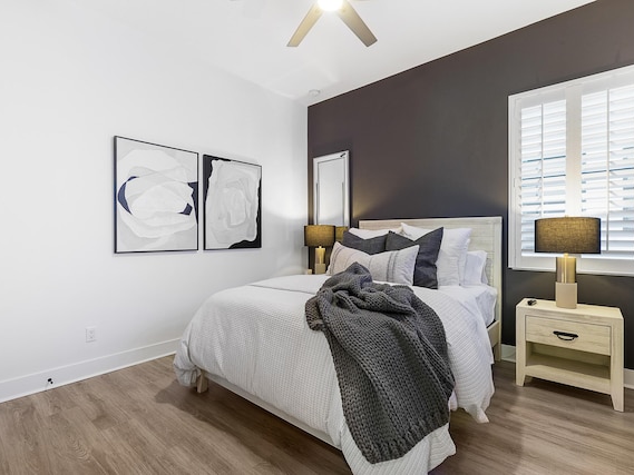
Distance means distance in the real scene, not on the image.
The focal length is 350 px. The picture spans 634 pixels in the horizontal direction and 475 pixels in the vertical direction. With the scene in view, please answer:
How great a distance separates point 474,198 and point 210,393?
107 inches

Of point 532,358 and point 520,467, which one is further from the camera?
point 532,358

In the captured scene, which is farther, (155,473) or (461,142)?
(461,142)

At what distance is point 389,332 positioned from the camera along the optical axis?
5.08 feet

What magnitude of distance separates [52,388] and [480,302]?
10.3 feet

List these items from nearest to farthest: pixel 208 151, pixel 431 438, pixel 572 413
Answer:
pixel 431 438 → pixel 572 413 → pixel 208 151

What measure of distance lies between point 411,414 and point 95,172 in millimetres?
2813

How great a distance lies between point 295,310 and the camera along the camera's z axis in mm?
1828

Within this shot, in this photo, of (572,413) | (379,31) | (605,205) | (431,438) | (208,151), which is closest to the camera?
(431,438)

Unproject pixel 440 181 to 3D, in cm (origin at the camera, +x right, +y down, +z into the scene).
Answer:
(122, -55, 337)

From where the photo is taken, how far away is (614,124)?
7.93 feet

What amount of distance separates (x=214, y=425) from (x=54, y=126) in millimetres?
2371

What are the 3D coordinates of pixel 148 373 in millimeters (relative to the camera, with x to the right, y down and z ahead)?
(-1342, 1086, 2793)

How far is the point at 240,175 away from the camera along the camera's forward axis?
3764mm

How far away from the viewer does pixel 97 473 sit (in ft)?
5.27

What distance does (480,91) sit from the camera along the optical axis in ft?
10.1

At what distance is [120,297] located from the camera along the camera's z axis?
9.60 feet

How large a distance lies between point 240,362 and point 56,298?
161 centimetres

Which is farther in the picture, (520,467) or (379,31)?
(379,31)

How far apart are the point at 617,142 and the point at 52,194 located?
4065mm

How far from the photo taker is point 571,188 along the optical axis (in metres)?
2.58

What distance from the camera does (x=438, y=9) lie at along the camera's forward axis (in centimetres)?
260

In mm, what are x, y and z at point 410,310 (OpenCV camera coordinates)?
(455, 356, 1662)
